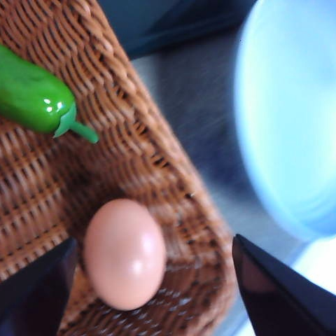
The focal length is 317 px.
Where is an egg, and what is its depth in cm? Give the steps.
Position in the image: (124, 253)
Endpoints: (124, 199), (124, 310)
Size in pixels = 310 - 199 = 111 px
True size ~ 5.8 cm
Depth = focal length * true size / size in pixels = 317 * 5.8 / 111 = 16.6 cm
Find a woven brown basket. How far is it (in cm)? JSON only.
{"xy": [137, 133], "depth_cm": 17.6}
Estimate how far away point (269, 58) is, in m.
0.30
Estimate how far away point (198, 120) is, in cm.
27.4
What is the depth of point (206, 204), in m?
0.18
